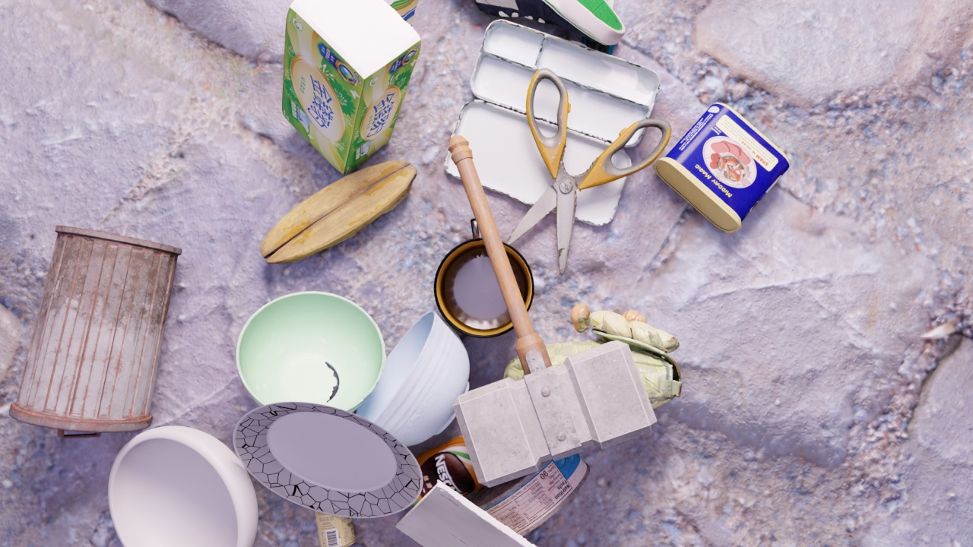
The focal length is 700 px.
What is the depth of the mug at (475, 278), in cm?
74.7
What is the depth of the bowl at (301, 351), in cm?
74.1
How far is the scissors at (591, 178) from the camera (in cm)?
76.6
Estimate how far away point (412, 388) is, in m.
0.685
